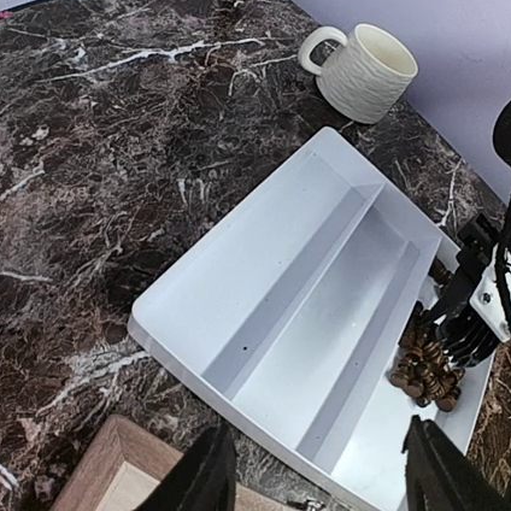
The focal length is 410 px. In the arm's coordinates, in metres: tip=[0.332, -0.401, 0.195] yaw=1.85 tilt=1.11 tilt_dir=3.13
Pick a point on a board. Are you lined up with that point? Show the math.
Board: pixel (117, 463)
Where the gripper would land if lowered straight down: (178, 457)
Gap right in the image ≈ -0.039 m
Gap up in the image ≈ -0.010 m
Image right, in the arm's axes = (cos(yaw), sin(yaw)) = (cos(1.85), sin(1.85)) = (-0.276, 0.961)
Image up, in the arm's axes = (-sin(yaw), cos(yaw)) = (-0.961, -0.276)
Move = gap right * image right + gap up * image up = -0.039 * (-0.276, 0.961) + (-0.010) * (-0.961, -0.276) = (0.020, -0.035) m
Target = tip + move = (0.332, -0.401) + (0.020, -0.035) = (0.352, -0.436) m
Length of the move = sqrt(0.020^2 + (-0.035)^2) = 0.040 m
Lined up (within 0.02 m)? 0.040 >= 0.02, so no
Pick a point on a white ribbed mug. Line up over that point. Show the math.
White ribbed mug: pixel (360, 71)
Where the gripper would land if lowered straight down: (178, 457)
Gap right in the image ≈ 0.119 m
Gap up in the image ≈ 0.379 m
Image right, in the arm's axes = (cos(yaw), sin(yaw)) = (cos(1.85), sin(1.85)) = (-0.276, 0.961)
Image up, in the arm's axes = (-sin(yaw), cos(yaw)) = (-0.961, -0.276)
Move = gap right * image right + gap up * image up = 0.119 * (-0.276, 0.961) + 0.379 * (-0.961, -0.276) = (-0.397, 0.010) m
Target = tip + move = (0.332, -0.401) + (-0.397, 0.010) = (-0.065, -0.391) m
Length of the move = sqrt((-0.397)^2 + 0.010^2) = 0.397 m
Lined up before moving (within 0.02 m)? 0.397 >= 0.02, so no
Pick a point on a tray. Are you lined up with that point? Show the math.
Tray: pixel (286, 294)
Where the gripper would land if lowered straight down: (178, 457)
Gap right in the image ≈ 0.070 m
Gap up in the image ≈ 0.131 m
Image right, in the arm's axes = (cos(yaw), sin(yaw)) = (cos(1.85), sin(1.85)) = (-0.276, 0.961)
Image up, in the arm's axes = (-sin(yaw), cos(yaw)) = (-0.961, -0.276)
Move = gap right * image right + gap up * image up = 0.070 * (-0.276, 0.961) + 0.131 * (-0.961, -0.276) = (-0.145, 0.031) m
Target = tip + move = (0.332, -0.401) + (-0.145, 0.031) = (0.187, -0.370) m
Length of the move = sqrt((-0.145)^2 + 0.031^2) = 0.148 m
Lined up (within 0.02 m)? 0.148 >= 0.02, so no
